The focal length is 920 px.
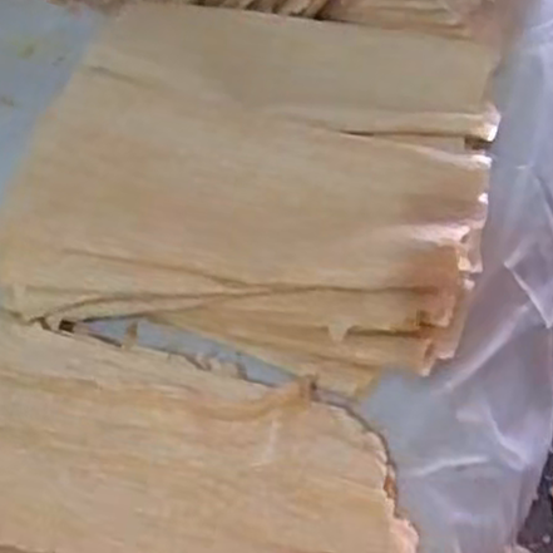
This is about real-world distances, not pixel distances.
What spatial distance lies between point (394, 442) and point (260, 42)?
1.023 feet

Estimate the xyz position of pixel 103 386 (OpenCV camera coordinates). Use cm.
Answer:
(-9.7, 6.1, 52.4)

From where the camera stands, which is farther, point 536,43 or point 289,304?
point 536,43

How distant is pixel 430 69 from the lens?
66.8 centimetres

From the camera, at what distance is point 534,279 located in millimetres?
621

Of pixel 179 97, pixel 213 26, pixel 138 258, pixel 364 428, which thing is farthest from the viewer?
pixel 213 26

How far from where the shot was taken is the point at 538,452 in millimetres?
594

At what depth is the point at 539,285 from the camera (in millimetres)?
626

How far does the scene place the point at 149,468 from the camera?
0.490 metres

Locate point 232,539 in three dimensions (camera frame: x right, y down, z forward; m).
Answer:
(-0.022, 0.128, 0.468)

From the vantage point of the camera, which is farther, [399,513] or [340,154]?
[340,154]

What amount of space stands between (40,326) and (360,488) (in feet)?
0.708

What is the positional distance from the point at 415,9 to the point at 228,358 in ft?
0.996

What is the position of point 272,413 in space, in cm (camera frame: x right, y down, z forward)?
(-0.2, 7.2, 49.8)

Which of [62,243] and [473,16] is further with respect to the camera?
[473,16]

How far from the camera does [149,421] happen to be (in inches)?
19.81

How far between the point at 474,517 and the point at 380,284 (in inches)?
5.48

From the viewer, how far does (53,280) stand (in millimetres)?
555

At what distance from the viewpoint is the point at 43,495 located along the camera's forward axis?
0.491 metres

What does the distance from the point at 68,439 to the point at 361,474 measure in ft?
0.521

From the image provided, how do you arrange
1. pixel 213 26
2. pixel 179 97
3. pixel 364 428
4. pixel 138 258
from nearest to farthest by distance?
pixel 364 428
pixel 138 258
pixel 179 97
pixel 213 26

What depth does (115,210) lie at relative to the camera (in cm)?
57.1

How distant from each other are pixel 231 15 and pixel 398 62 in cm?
13.4
